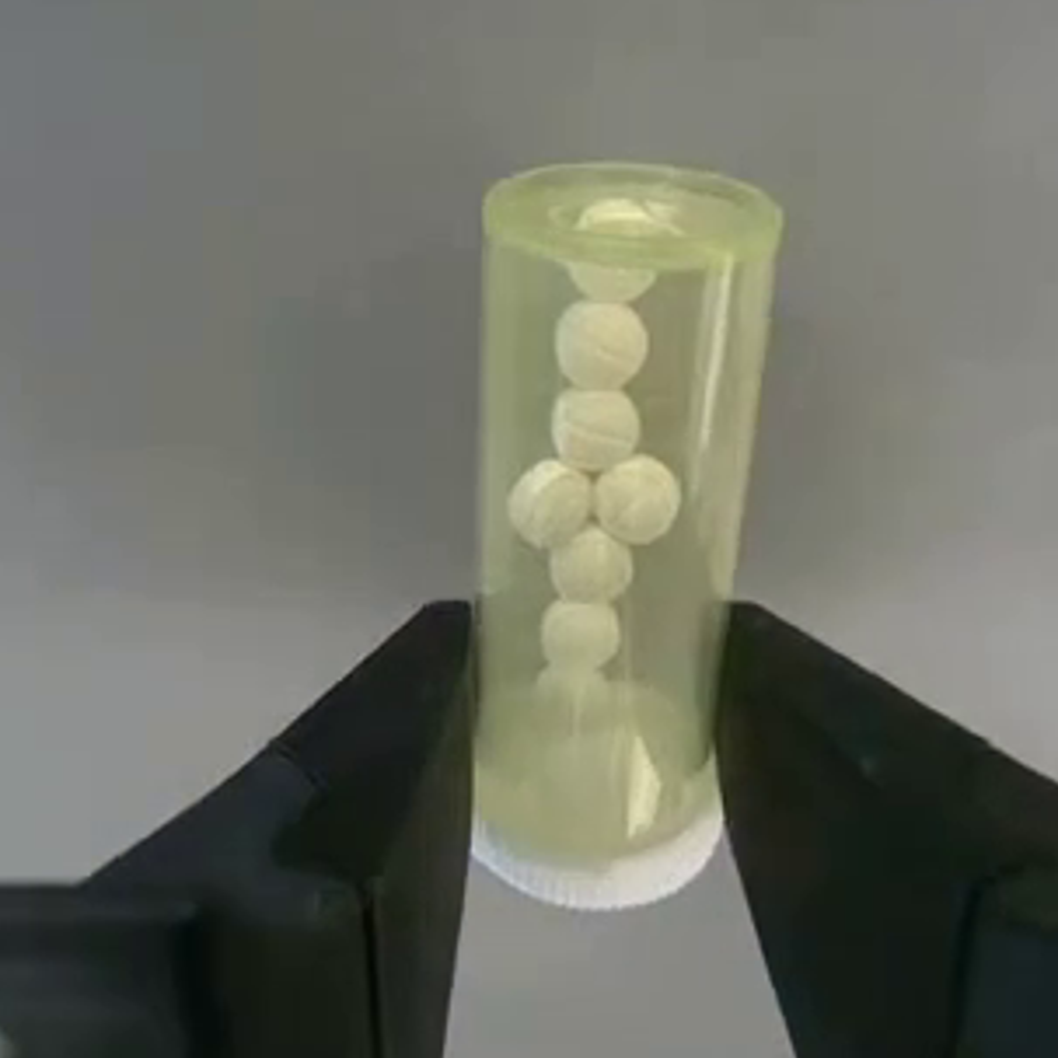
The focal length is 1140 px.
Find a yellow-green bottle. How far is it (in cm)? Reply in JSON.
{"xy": [612, 480], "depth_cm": 9.3}
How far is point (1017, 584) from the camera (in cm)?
12.8
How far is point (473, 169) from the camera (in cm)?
10.6
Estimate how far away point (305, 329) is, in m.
0.114
